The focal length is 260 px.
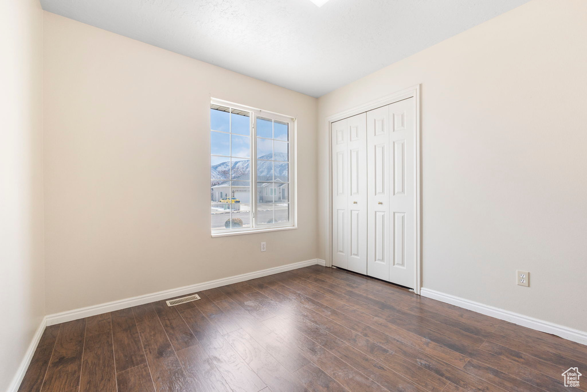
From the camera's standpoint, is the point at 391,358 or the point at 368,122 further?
the point at 368,122

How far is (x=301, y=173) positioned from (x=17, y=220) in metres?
3.01

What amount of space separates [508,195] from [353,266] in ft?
6.52

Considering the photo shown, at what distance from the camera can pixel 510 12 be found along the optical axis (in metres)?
2.19

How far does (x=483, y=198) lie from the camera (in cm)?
235

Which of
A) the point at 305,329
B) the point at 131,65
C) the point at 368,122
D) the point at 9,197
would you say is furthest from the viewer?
the point at 368,122

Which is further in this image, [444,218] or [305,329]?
[444,218]

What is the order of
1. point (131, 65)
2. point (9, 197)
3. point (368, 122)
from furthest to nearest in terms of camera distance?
1. point (368, 122)
2. point (131, 65)
3. point (9, 197)

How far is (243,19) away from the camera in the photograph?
228 cm

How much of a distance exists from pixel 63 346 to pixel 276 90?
343 cm

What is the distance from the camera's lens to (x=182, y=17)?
225cm

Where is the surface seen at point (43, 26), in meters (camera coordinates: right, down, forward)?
(-2.09, -1.42, 2.17)

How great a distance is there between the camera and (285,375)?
1.55m

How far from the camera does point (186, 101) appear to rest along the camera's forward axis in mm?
2871

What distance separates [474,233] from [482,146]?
0.80 meters

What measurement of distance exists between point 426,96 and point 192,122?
258 centimetres

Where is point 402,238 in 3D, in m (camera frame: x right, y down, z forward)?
(1.26, 0.49, 3.00)

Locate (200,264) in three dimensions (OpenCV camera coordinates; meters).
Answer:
(-1.06, 0.78, 2.95)

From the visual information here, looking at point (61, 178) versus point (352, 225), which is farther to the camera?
point (352, 225)

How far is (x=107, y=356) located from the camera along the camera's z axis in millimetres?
1747

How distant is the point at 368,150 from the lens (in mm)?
3363

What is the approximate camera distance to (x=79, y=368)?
1.62 m

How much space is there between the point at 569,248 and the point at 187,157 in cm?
348
